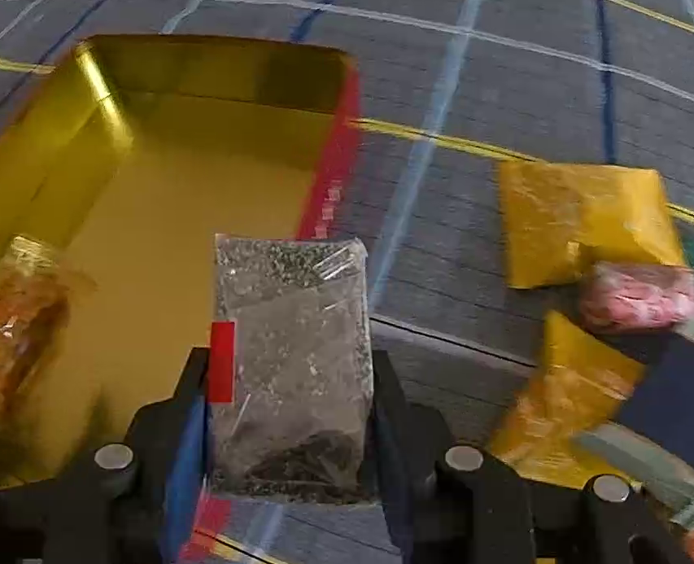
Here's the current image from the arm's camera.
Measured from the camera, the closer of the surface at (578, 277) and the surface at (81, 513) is the surface at (81, 513).
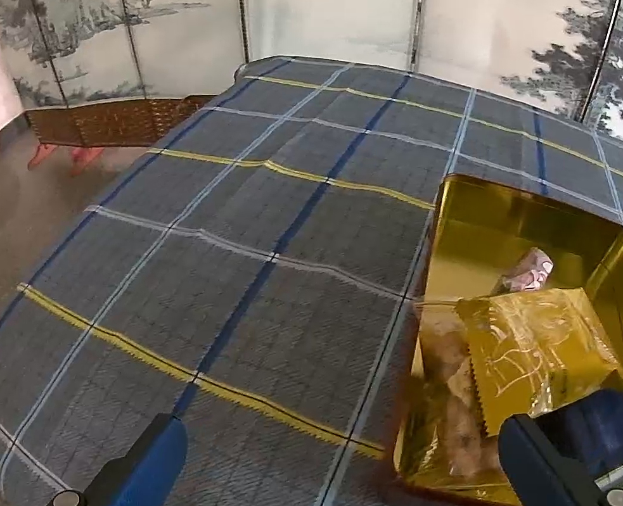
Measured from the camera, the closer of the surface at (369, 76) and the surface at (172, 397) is the surface at (172, 397).
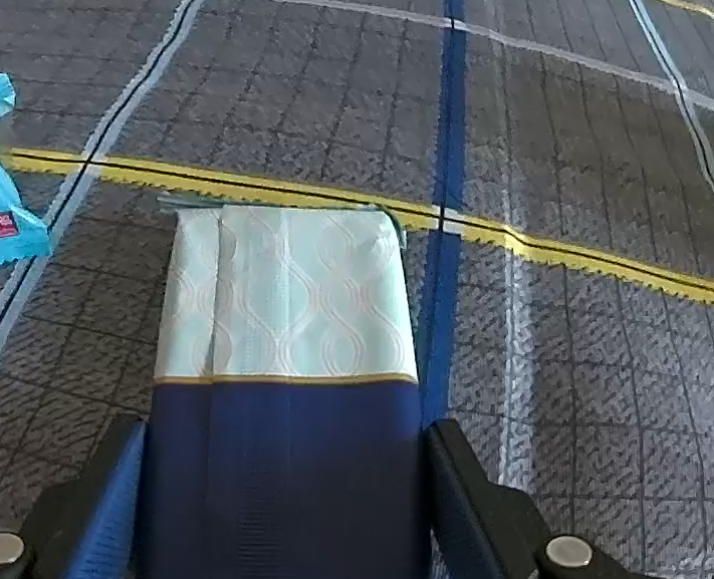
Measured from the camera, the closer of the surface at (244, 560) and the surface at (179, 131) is the surface at (244, 560).
